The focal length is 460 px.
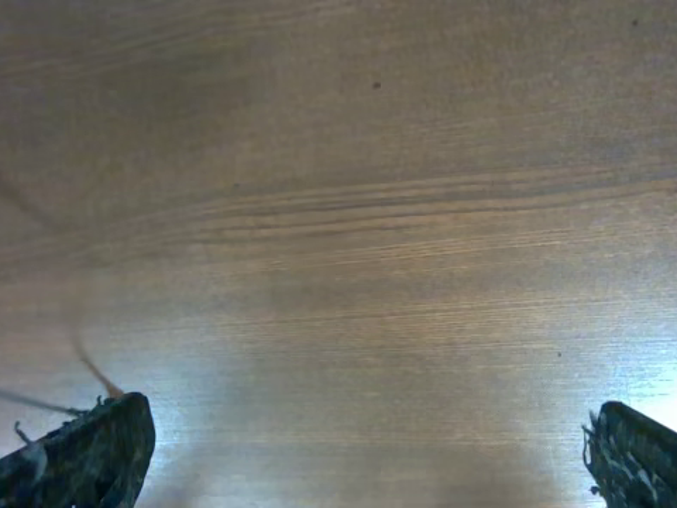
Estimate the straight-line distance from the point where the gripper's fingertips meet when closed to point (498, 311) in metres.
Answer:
0.271

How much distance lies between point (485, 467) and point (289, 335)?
18.9 centimetres

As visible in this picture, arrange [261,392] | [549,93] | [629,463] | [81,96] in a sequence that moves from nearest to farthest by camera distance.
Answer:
[629,463] < [549,93] < [261,392] < [81,96]

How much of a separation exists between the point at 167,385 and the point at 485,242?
0.305 meters

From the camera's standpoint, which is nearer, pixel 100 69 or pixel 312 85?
pixel 312 85

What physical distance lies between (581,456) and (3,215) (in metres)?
0.550

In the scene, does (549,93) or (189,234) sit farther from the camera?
(189,234)

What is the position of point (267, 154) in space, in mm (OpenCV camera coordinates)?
(-57, -82, 382)

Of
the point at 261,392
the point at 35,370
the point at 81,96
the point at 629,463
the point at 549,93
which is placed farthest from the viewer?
the point at 35,370

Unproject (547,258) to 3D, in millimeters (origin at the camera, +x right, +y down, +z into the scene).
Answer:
(155, 4, 327)

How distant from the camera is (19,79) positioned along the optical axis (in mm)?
443

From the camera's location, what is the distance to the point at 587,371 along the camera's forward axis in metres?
0.325

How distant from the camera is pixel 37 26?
0.434 meters

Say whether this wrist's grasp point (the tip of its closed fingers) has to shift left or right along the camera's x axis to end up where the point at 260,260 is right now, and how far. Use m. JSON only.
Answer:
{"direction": "left", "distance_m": 0.072}

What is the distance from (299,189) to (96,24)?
0.238 meters

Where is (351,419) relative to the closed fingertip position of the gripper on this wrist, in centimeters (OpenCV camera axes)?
(0.4, 10.2, 28.3)

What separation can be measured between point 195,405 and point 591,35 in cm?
43.5

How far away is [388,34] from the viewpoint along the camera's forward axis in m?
0.349

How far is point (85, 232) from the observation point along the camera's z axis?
17.11 inches

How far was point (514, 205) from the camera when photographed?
33.1cm

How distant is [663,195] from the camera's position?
303mm

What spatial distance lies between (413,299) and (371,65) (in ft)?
0.608

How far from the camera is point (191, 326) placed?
16.22 inches

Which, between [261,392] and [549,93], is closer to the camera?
[549,93]

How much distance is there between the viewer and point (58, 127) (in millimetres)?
435

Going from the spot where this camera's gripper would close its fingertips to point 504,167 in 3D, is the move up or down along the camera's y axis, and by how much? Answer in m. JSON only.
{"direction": "up", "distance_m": 0.099}

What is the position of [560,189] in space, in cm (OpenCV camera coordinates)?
(16.3, -4.7, 32.2)
